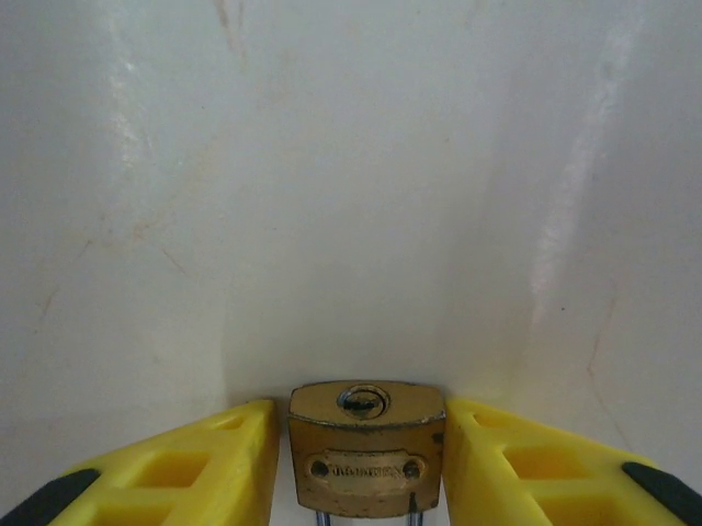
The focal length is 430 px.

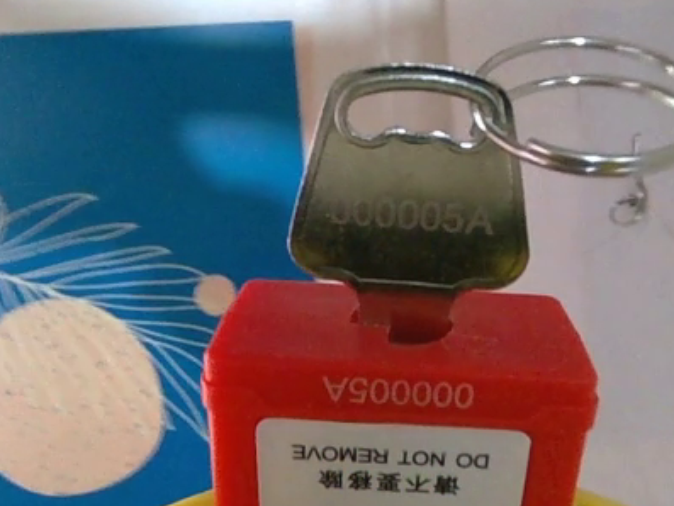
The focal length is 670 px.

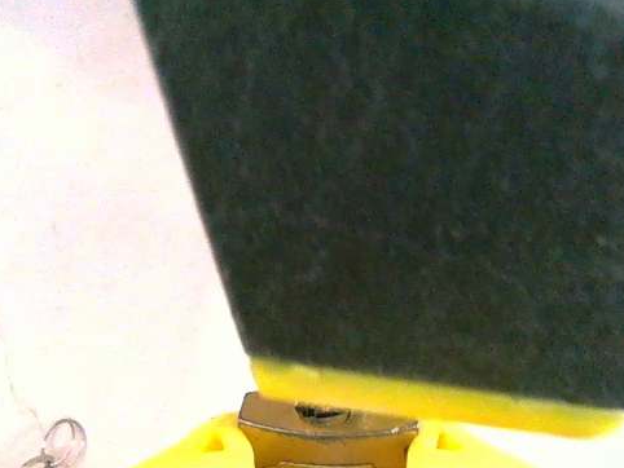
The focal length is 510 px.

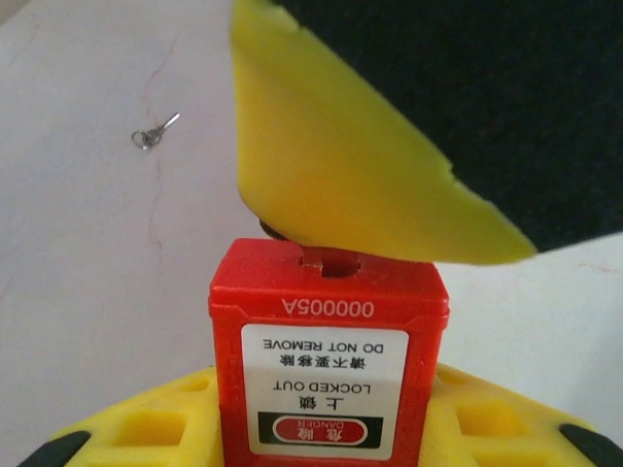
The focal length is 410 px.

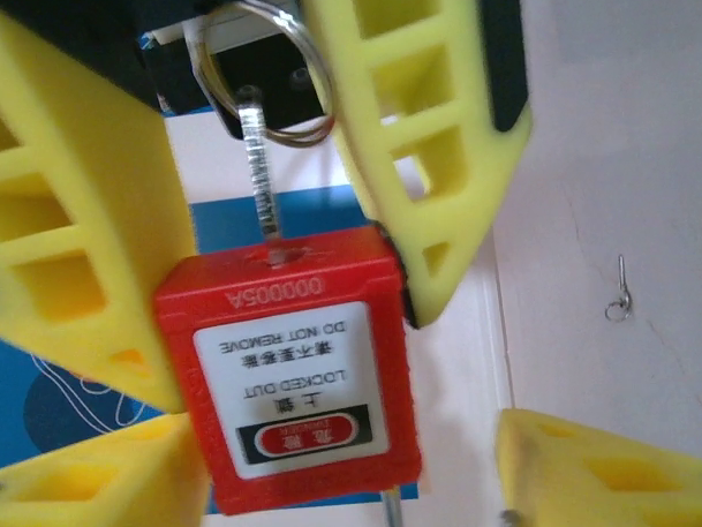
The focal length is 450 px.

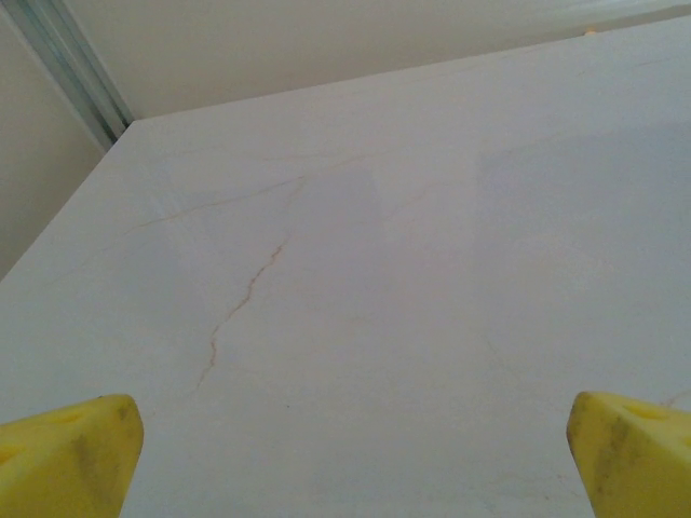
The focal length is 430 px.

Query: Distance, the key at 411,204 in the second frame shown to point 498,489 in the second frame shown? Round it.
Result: 1 inch
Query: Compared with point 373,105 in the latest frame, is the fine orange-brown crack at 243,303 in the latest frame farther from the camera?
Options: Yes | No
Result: No
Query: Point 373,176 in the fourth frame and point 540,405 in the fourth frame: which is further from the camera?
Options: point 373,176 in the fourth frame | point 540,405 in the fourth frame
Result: point 540,405 in the fourth frame
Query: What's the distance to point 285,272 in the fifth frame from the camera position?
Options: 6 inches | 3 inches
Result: 3 inches
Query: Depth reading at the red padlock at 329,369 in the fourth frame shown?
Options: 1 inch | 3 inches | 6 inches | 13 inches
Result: 3 inches
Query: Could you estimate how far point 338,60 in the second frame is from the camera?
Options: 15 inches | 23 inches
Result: 23 inches
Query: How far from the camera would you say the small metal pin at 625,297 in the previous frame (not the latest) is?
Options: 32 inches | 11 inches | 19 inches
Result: 11 inches
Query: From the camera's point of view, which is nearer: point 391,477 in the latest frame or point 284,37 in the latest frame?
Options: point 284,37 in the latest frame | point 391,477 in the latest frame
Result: point 391,477 in the latest frame
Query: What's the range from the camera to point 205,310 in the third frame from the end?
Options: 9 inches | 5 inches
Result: 9 inches
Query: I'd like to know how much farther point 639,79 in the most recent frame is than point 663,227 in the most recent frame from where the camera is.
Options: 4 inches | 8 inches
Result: 4 inches
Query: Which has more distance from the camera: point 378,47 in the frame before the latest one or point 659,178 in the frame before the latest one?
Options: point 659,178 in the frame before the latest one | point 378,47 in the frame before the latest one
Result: point 659,178 in the frame before the latest one
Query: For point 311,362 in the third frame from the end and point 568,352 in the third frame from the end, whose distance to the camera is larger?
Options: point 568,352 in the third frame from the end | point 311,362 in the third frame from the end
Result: point 568,352 in the third frame from the end
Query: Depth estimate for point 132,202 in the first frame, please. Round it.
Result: 3 inches
